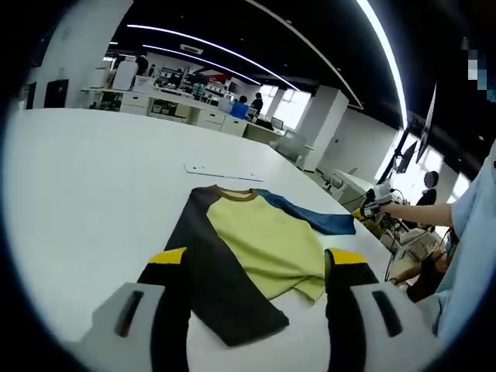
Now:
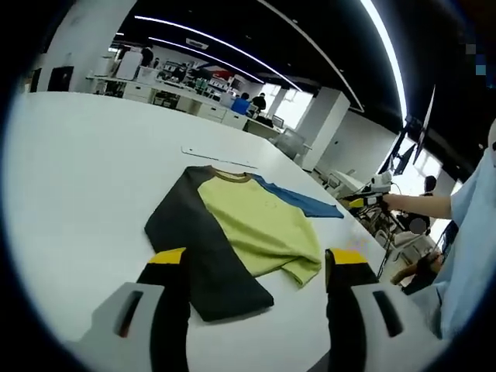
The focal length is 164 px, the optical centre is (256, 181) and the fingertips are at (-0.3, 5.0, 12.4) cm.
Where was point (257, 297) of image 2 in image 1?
[272, 319]
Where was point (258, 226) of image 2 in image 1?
[269, 248]
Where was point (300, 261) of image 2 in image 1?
[310, 279]
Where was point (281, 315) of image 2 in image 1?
[296, 334]
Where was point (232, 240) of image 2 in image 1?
[246, 266]
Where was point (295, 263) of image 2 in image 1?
[306, 282]
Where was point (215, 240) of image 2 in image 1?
[228, 267]
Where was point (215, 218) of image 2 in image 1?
[225, 243]
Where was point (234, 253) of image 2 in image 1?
[248, 278]
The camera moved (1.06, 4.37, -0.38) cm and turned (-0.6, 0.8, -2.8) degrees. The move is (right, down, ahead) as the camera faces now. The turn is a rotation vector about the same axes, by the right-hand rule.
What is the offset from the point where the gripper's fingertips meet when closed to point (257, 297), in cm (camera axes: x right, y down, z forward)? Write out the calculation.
In image 1: (272, 319)
Lens distortion: too large to triangulate
Depth ~ 17.4 cm
Right of the camera ~ 0.2 cm
Down from the camera ~ 15.2 cm
Offset = (right, down, depth) - fingertips = (0.2, 15.2, 17.4) - (-0.3, 5.0, 12.4) = (0.5, 10.2, 5.0) cm
Would the fingertips close on that exact spot? no
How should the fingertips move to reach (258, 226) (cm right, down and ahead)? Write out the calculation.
In image 1: (269, 248)
Lens distortion: too large to triangulate
Depth ~ 30.9 cm
Right of the camera ~ 0.5 cm
Down from the camera ~ 8.8 cm
Offset = (right, down, depth) - fingertips = (0.5, 8.8, 30.9) - (-0.3, 5.0, 12.4) = (0.8, 3.8, 18.5) cm
Would the fingertips close on that exact spot? no
